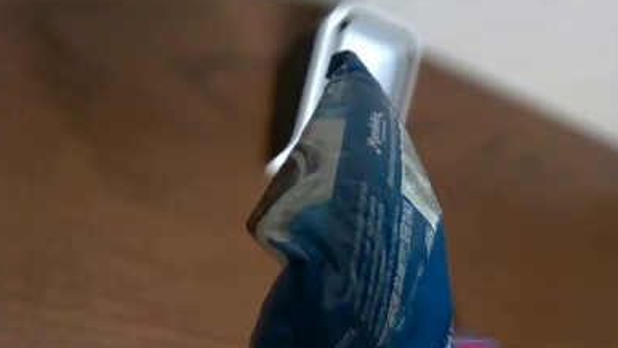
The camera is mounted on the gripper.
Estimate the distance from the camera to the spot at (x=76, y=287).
33 centimeters or so.

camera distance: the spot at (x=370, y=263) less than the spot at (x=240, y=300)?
Yes

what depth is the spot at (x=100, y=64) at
36 centimeters, roughly.

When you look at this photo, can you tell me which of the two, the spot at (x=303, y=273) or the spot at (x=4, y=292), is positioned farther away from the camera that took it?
The spot at (x=4, y=292), I'd say.

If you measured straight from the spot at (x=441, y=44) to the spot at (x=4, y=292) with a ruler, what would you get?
About 44 centimeters, straight-line.

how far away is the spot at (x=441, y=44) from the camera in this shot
Estimated at 53 centimeters.

